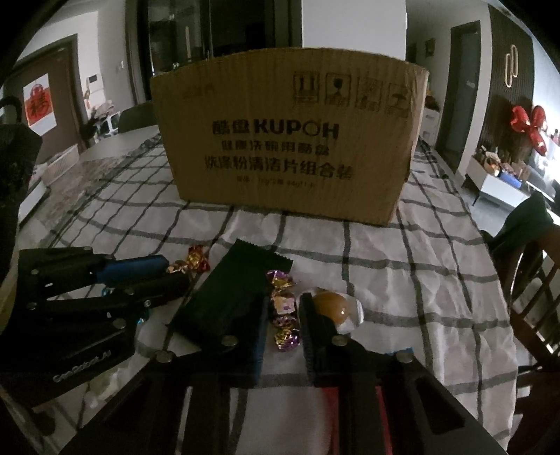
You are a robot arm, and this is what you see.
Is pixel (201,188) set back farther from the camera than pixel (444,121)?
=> no
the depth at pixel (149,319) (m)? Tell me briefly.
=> The image puts pixel (149,319) at a depth of 0.128 m.
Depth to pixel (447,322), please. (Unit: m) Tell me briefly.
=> The camera is separated from pixel (447,322) by 0.116 m.
